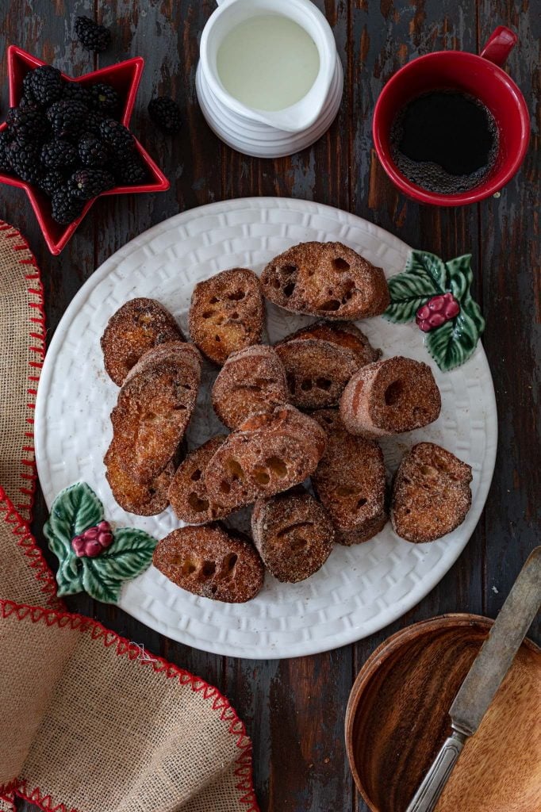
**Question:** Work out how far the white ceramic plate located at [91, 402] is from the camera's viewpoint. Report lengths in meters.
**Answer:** 0.732 m.

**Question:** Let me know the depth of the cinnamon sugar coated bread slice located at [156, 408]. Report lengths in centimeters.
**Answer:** 68.3 cm.

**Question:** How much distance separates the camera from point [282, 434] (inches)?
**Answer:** 25.4 in.

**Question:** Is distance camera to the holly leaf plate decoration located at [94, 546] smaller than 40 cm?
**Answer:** No.

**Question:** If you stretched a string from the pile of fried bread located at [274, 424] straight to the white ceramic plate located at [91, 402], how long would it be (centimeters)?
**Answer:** 14.4 cm.

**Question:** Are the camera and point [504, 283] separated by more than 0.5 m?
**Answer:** Yes.

